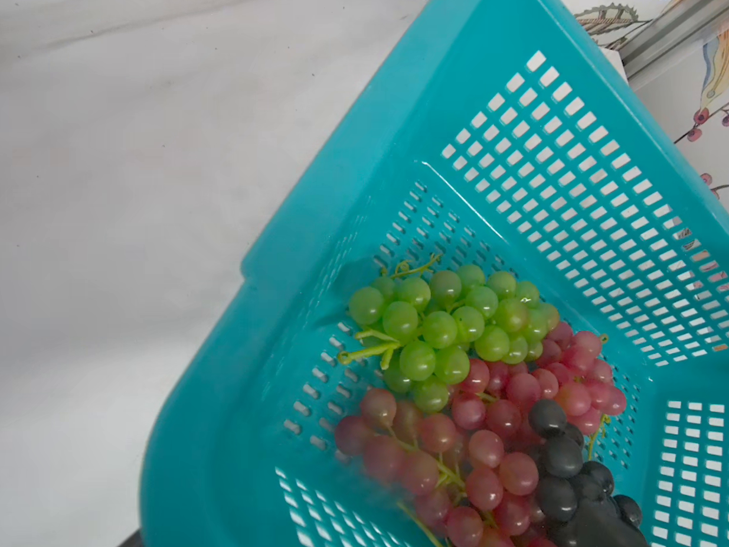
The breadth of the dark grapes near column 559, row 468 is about two centimetres.
